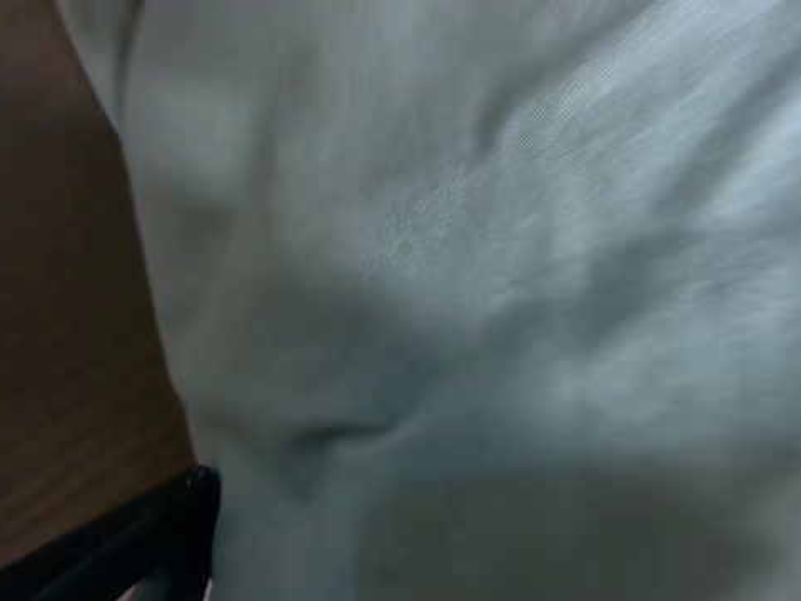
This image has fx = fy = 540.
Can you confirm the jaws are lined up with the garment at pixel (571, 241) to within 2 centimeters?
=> no
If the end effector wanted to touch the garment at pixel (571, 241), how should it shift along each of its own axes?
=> 2.4 centimeters to the right; 2.9 centimeters up; 4.8 centimeters forward
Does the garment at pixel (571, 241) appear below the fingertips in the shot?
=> no
